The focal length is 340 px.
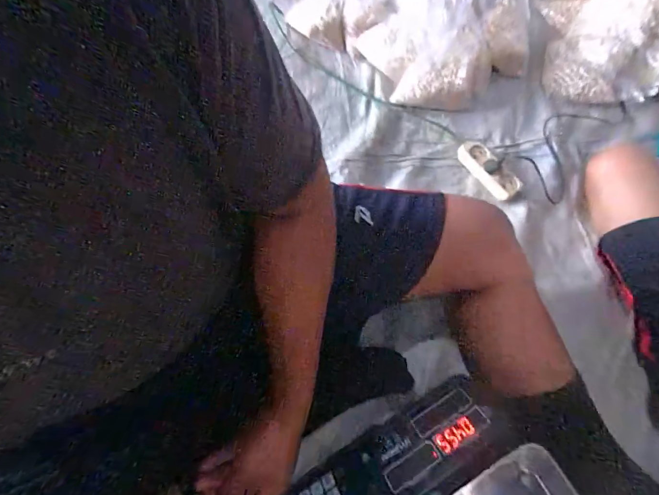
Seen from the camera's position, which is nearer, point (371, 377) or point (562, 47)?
point (371, 377)

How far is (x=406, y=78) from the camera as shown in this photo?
29.57 inches

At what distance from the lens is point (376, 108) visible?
752 millimetres

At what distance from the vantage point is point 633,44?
2.292 feet

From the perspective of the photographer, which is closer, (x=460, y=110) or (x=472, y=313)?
(x=472, y=313)

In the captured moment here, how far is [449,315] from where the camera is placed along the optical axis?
0.492 metres

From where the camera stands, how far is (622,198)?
0.616 meters

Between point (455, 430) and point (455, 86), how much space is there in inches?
25.89

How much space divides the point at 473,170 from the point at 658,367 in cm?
42.5

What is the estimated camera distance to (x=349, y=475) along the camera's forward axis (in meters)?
0.456

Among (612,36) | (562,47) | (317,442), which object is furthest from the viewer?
(562,47)

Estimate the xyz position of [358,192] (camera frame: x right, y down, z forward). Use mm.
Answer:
(42, -78, 474)

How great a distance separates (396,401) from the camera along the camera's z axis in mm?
493

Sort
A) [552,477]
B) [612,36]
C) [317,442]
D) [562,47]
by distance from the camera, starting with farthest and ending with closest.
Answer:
[562,47] → [612,36] → [317,442] → [552,477]

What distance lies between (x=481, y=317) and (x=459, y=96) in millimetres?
508

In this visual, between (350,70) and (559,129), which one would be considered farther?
(350,70)

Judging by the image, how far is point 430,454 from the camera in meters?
0.443

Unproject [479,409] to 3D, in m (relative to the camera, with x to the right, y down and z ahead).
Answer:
(0.203, 0.217, 0.463)

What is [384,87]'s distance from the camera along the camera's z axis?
768 millimetres

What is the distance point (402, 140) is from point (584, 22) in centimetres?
59.0

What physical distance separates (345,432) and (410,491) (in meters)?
0.106

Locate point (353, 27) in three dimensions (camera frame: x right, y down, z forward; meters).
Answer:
(0.061, -0.550, 0.827)

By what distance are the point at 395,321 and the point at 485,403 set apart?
0.159 meters
